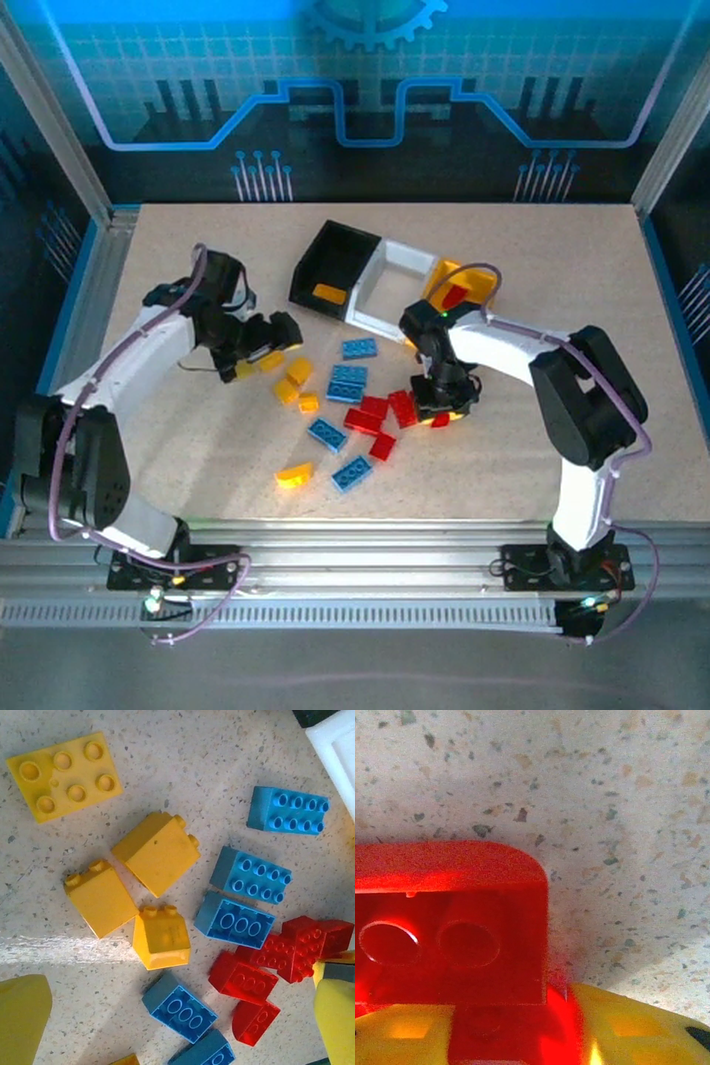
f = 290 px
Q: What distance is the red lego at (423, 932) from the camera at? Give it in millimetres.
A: 57 millimetres
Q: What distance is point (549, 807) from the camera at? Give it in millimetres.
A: 65 millimetres
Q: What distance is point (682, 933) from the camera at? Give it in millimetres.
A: 84 millimetres
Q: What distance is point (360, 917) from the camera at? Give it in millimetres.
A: 58 millimetres
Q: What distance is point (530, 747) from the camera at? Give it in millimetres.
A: 58 millimetres
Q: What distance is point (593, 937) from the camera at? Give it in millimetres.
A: 85 millimetres
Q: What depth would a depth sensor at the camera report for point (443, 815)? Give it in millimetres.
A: 65 millimetres
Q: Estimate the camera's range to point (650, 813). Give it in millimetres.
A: 66 millimetres
